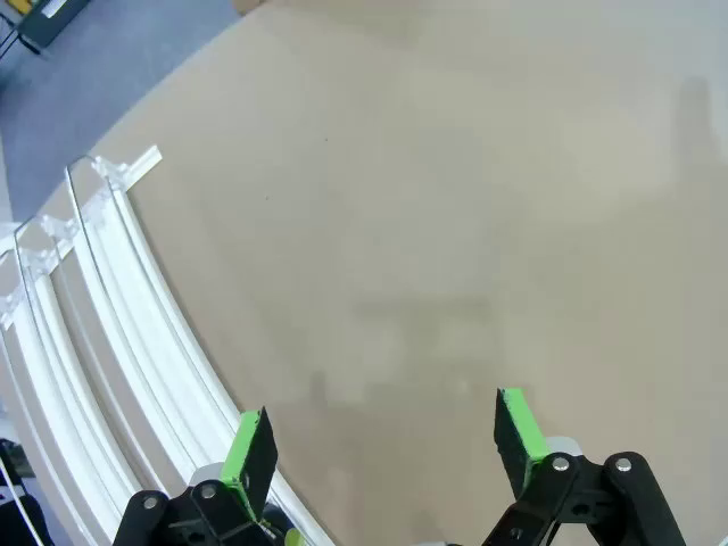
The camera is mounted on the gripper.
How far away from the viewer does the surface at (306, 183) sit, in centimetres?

About 26.4cm.

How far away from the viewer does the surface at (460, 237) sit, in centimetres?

About 24.7cm.

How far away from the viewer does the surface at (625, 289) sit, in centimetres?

About 22.9cm.

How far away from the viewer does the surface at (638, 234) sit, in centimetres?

About 23.1cm.

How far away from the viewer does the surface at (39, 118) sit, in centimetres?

About 113.2cm.

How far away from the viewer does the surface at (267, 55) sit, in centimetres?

About 28.3cm.

